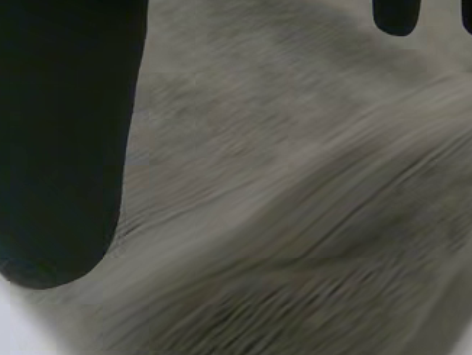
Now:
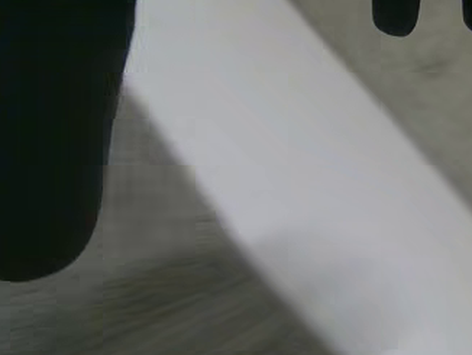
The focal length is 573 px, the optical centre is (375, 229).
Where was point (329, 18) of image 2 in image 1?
out of view
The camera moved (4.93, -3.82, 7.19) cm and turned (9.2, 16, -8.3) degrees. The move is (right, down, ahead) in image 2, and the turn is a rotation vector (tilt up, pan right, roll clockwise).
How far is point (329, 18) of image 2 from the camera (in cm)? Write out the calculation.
Same point in image 1: out of view, so can't triangulate
Estimated depth ~ 62.5 cm
